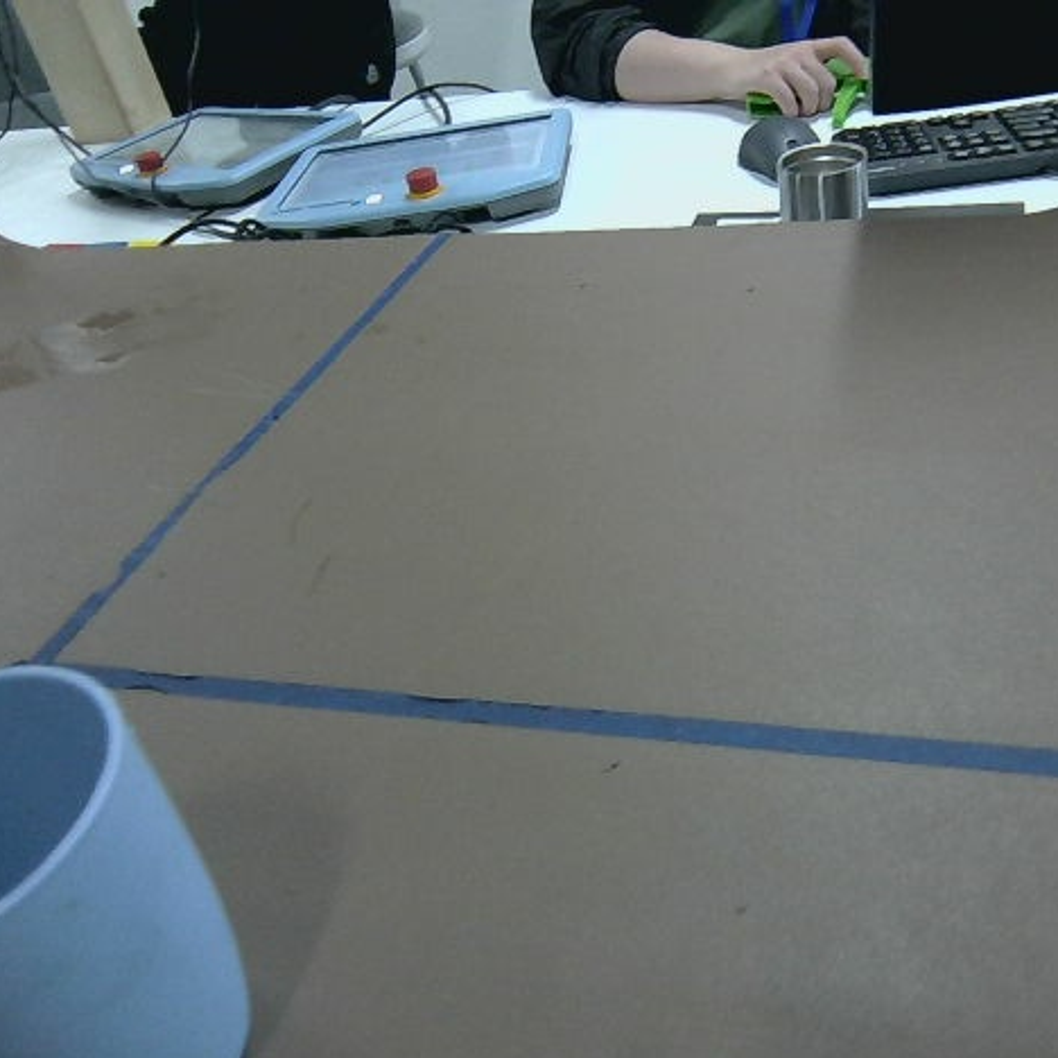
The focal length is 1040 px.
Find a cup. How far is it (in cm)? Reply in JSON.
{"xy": [821, 175], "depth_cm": 65.9}
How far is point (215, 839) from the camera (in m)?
0.33
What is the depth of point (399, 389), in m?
0.55
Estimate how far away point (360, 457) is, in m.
0.50
